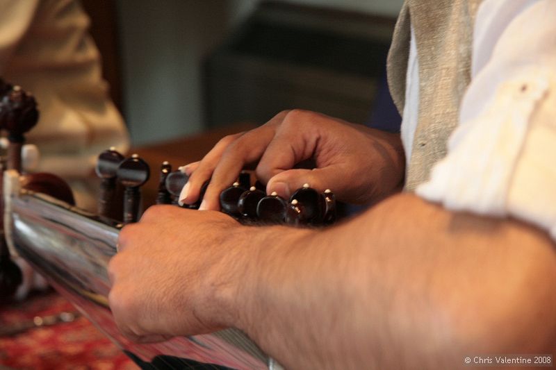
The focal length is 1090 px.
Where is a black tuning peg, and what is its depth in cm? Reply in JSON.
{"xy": [108, 181], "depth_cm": 87.3}
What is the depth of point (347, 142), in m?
0.847
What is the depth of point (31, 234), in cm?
88.6
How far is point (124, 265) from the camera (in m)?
0.715
